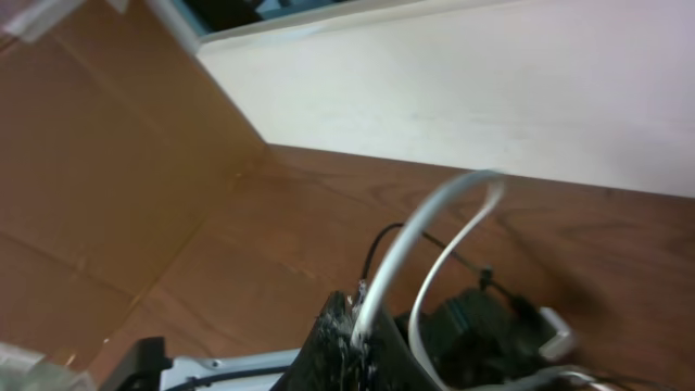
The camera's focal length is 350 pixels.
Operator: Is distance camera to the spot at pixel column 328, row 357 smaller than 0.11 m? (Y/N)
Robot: Y
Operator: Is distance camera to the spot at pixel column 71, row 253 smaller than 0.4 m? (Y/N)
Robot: N
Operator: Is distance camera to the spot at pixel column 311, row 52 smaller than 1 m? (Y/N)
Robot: Y
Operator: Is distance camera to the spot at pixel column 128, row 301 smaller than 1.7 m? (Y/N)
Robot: Y
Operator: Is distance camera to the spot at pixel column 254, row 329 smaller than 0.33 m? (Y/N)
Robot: N
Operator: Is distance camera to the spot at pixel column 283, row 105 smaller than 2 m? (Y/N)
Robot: Y
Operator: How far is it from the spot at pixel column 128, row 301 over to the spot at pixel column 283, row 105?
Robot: 0.695 m
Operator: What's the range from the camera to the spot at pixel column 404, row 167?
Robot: 0.850 m
